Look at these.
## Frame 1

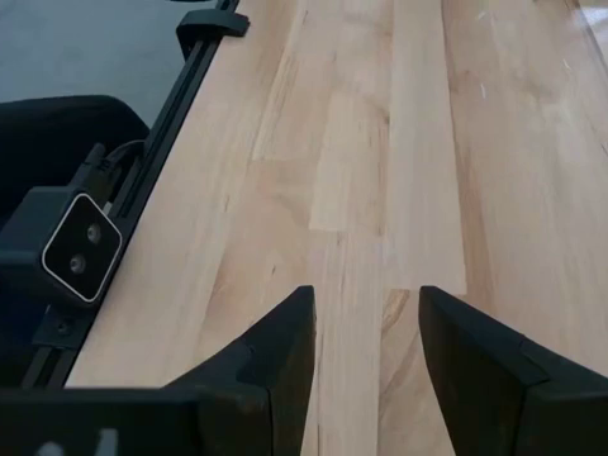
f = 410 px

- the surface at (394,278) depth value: 22.9 centimeters.
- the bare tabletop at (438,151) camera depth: 28.4 centimeters.
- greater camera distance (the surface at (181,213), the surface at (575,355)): The surface at (181,213).
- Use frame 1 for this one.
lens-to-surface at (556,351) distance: 19.9 centimeters.
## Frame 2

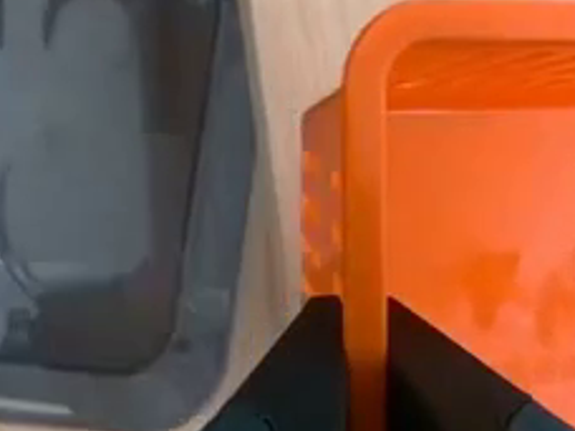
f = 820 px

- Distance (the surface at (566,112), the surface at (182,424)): 20.6 centimeters.
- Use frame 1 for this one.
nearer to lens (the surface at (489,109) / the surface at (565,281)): The surface at (565,281).
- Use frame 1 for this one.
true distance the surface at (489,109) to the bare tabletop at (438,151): 6.5 centimeters.
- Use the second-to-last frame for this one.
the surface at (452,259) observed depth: 23.4 centimeters.
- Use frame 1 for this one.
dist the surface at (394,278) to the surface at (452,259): 3.7 centimeters.
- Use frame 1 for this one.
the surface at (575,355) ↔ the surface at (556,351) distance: 0.9 centimeters.
